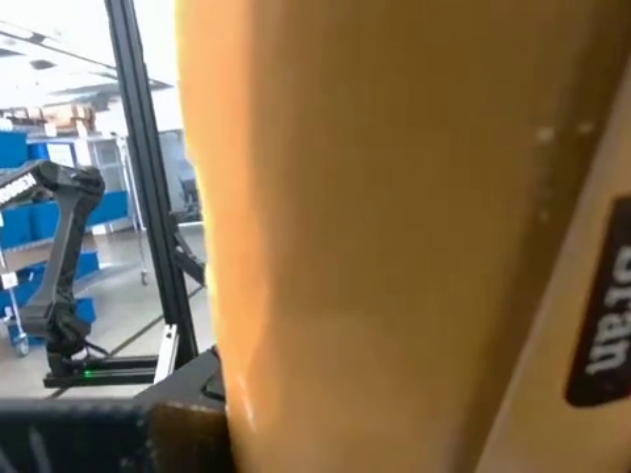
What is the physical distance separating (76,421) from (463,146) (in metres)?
0.05

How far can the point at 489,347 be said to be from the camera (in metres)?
0.05

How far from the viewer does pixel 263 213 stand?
5.3 centimetres

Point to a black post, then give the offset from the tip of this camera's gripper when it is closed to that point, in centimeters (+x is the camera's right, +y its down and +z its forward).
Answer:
(145, 172), offset (-27.8, -11.8, 55.4)

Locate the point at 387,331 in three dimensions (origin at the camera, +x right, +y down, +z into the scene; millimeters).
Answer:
(9, 12, 55)

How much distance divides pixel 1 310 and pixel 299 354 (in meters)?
3.79

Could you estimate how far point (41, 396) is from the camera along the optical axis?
2513 millimetres

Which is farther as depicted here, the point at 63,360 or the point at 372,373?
the point at 63,360

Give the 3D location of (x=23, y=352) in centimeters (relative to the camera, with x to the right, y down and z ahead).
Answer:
(-215.8, 86.1, 312.9)

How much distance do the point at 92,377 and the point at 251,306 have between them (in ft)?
2.80

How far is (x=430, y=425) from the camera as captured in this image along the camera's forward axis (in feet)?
0.19

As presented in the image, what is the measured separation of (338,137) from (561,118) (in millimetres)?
24

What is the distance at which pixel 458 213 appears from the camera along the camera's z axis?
0.05m

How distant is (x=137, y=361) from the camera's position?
80.0cm

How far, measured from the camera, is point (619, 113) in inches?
1.67

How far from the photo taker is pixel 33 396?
2517 millimetres

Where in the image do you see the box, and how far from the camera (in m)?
(427,224), 0.050 m

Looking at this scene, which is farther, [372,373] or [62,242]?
[62,242]
